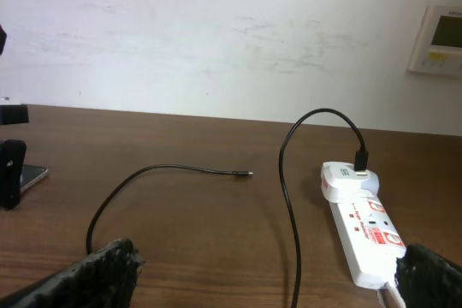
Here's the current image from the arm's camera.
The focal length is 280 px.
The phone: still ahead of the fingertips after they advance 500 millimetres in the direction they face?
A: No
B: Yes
A: No
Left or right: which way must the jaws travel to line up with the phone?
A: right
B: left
B: left
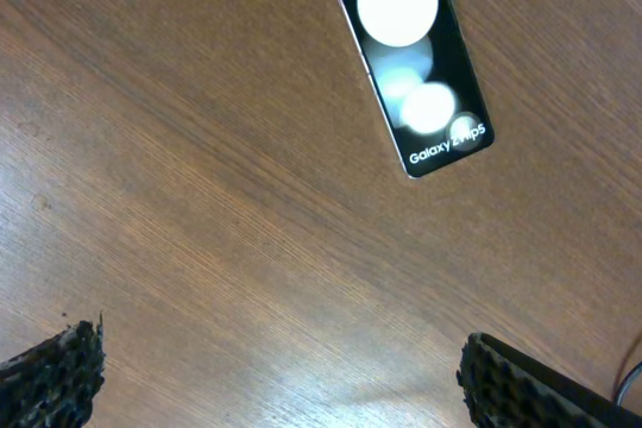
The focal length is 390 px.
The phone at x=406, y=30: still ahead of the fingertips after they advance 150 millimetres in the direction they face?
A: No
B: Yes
B: Yes
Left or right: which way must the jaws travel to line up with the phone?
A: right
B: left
A: right
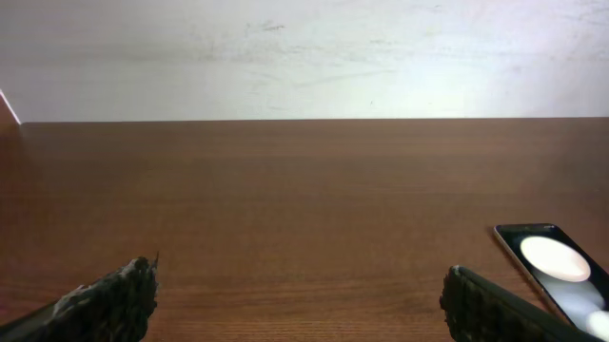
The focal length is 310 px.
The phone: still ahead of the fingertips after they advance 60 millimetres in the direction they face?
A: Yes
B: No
A: Yes
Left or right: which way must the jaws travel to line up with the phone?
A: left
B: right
B: right
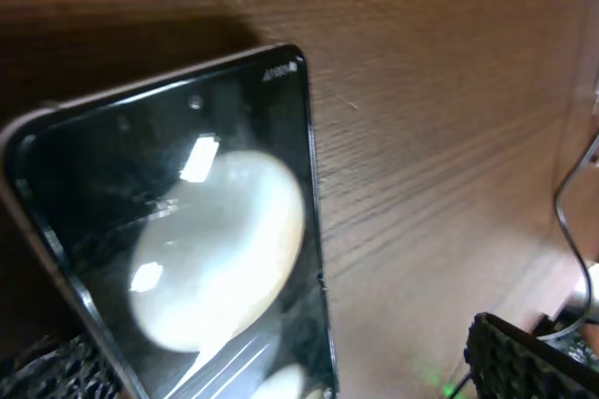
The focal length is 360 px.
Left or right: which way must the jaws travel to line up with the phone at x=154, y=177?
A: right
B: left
B: left
